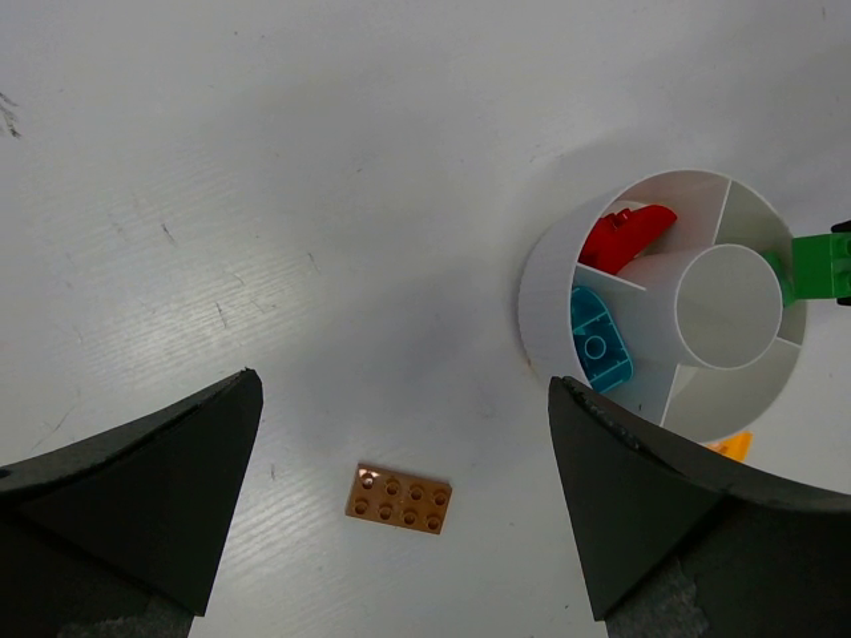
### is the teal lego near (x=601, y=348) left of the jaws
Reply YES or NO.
NO

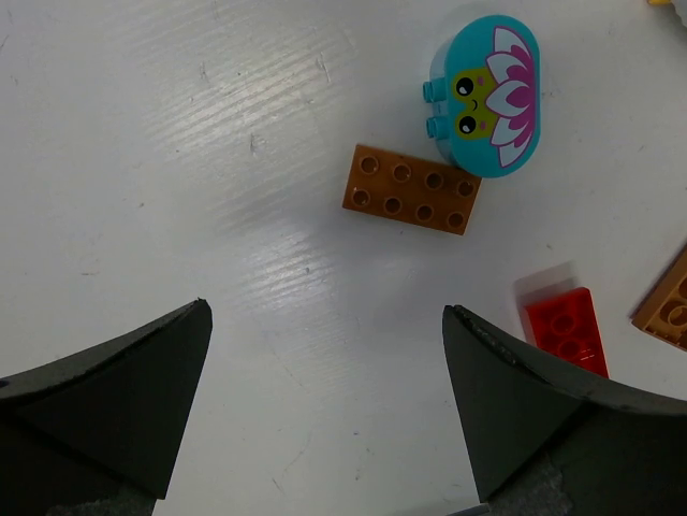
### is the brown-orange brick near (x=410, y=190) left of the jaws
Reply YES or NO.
NO

